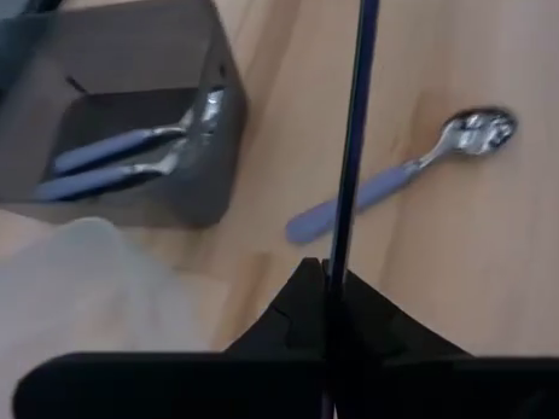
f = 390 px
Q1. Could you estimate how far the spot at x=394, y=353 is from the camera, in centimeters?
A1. 5.8 cm.

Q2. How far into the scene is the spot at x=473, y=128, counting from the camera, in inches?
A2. 9.7 in.

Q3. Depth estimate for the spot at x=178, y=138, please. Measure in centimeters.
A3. 30.9 cm.

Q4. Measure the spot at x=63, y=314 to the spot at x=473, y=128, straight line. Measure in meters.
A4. 0.309 m.

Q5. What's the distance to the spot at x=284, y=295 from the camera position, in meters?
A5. 0.081 m.

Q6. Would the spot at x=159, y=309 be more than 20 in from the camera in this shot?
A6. Nope.

